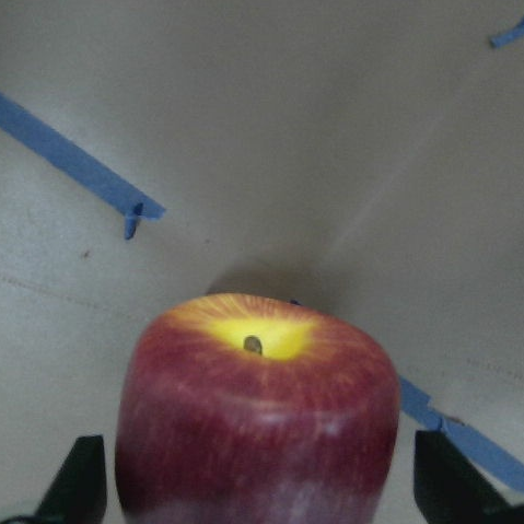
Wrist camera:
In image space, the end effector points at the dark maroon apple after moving up.
